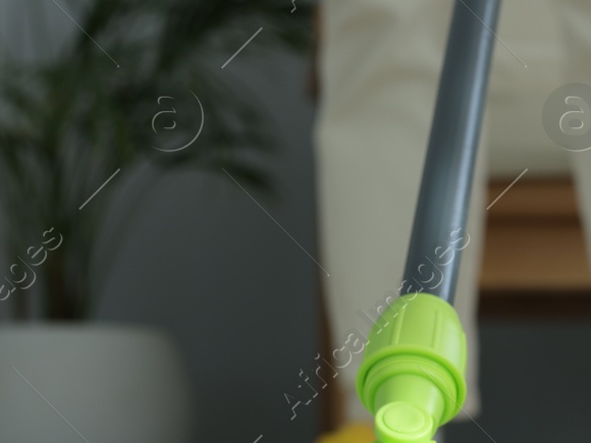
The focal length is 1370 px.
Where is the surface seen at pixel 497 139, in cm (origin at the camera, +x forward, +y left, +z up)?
(136, -20, 8)

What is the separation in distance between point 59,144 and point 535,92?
0.64m

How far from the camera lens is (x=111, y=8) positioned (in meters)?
1.77

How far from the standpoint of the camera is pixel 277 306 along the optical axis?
1953mm

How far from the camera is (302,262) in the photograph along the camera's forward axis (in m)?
1.96

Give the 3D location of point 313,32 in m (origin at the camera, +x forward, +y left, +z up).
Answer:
(1.75, -0.02, 0.24)

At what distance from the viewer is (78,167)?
191 cm

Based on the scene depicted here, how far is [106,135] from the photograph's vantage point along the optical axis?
180cm

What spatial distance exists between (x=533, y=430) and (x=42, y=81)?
0.78 metres

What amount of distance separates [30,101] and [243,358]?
486 millimetres

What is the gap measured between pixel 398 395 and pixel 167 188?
1.40 meters

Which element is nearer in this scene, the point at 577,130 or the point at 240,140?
the point at 577,130

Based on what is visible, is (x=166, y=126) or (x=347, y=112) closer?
(x=347, y=112)

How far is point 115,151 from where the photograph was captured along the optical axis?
65.9 inches

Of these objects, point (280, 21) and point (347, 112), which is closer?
point (347, 112)

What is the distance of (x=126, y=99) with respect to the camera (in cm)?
175

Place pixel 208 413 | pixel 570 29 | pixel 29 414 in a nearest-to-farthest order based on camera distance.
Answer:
pixel 570 29 → pixel 29 414 → pixel 208 413

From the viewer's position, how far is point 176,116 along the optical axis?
70.7 inches

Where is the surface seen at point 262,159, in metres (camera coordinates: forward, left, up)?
(1.94, 0.05, 0.09)

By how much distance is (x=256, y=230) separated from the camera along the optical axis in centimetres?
196

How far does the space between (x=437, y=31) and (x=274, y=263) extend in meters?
0.94

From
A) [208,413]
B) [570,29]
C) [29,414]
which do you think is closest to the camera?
[570,29]

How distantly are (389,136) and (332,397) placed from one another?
1.28 feet
